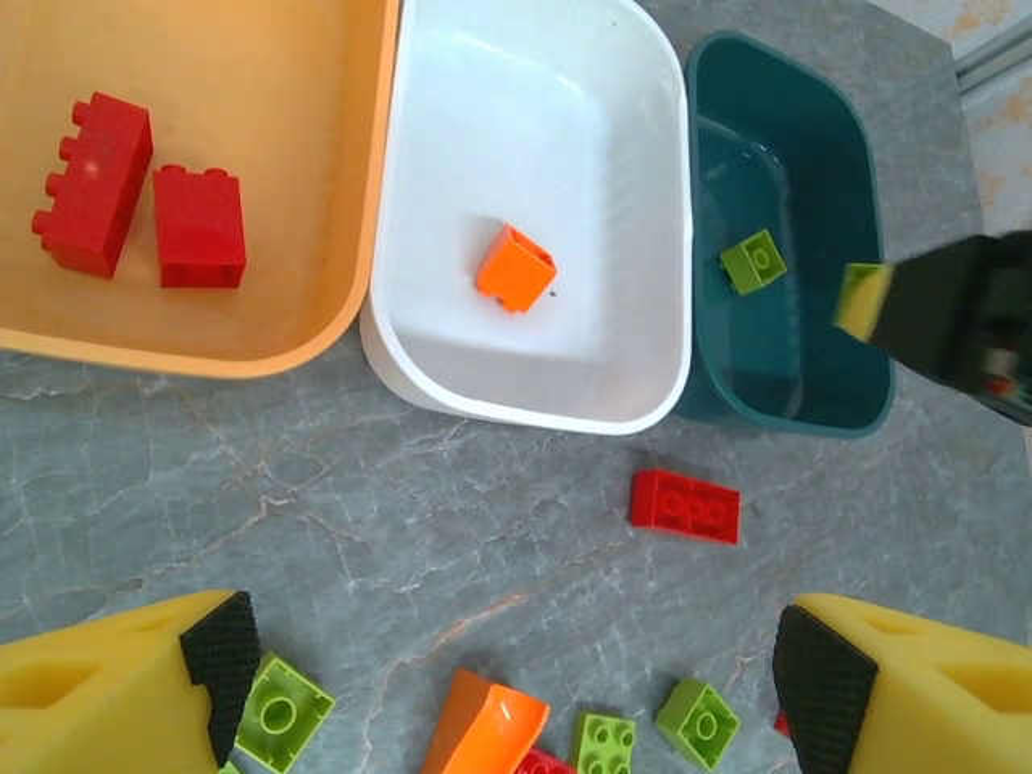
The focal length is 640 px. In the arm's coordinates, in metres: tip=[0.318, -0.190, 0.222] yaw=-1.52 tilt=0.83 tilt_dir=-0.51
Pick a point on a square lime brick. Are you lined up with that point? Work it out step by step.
Square lime brick: at (697, 721)
Going straight down, the gripper lands at: (279, 566)
Error right in the picture ~ 0.211 m
Error up in the picture ~ -0.085 m
Picture right, in the arm's axes = (cos(yaw), sin(yaw)) = (cos(-1.52), sin(-1.52)) = (0.051, -0.999)
Picture up, in the arm's axes = (-sin(yaw), cos(yaw)) = (0.999, 0.051)
Move = error right * picture right + error up * picture up = 0.211 * (0.051, -0.999) + (-0.085) * (0.999, 0.051) = (-0.074, -0.215) m
Goal = tip + move = (0.318, -0.190) + (-0.074, -0.215) = (0.244, -0.405) m
Length of the move = sqrt((-0.074)**2 + (-0.215)**2) = 0.227 m
Lined up (within 0.02 m)? 0.227 >= 0.02, so no
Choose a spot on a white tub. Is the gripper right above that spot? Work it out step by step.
White tub: at (539, 113)
Going straight down, the gripper lands at: (279, 566)
Error right in the picture ~ 0.130 m
Error up in the picture ~ 0.260 m
Picture right, in the arm's axes = (cos(yaw), sin(yaw)) = (cos(-1.52), sin(-1.52)) = (0.051, -0.999)
Picture up, in the arm's axes = (-sin(yaw), cos(yaw)) = (0.999, 0.051)
Move = error right * picture right + error up * picture up = 0.130 * (0.051, -0.999) + 0.260 * (0.999, 0.051) = (0.266, -0.117) m
Goal = tip + move = (0.318, -0.190) + (0.266, -0.117) = (0.584, -0.307) m
Length of the move = sqrt(0.266**2 + (-0.117)**2) = 0.291 m
Lined up (within 0.02 m)? 0.291 >= 0.02, so no
